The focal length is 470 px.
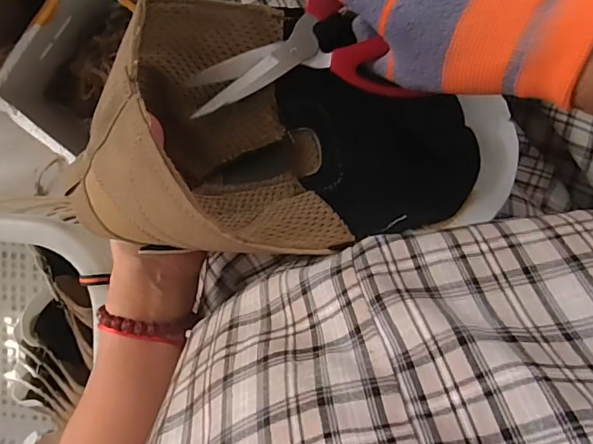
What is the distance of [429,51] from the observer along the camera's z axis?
0.243 m

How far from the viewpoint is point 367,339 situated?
19.6 centimetres

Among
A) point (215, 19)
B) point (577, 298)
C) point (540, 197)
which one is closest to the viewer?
point (577, 298)

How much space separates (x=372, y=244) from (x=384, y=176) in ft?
0.332

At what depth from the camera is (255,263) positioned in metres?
0.331

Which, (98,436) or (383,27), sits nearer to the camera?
(383,27)

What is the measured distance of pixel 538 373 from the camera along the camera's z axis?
0.551 ft

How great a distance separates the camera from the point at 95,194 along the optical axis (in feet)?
0.885

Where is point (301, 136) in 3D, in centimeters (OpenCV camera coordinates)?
(0.3, -5.9, 31.6)

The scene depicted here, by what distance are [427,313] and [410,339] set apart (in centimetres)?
1.1

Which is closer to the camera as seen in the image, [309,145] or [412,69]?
[412,69]

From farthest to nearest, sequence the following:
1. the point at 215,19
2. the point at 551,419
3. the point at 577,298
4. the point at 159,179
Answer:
the point at 215,19
the point at 159,179
the point at 577,298
the point at 551,419

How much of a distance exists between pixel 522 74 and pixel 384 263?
120 millimetres

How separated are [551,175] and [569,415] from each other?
242mm

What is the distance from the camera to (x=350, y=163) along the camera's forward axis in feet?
1.029

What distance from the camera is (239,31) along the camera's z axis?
0.291 meters

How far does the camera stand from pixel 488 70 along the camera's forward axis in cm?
24.0

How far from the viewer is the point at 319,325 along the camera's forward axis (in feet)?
0.694

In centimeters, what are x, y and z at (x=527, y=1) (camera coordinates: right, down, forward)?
(11.1, -10.7, 22.3)

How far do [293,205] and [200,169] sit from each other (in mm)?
81

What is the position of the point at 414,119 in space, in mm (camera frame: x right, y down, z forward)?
(78, -70, 317)

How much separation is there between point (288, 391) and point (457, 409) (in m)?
0.058

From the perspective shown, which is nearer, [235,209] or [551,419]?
[551,419]
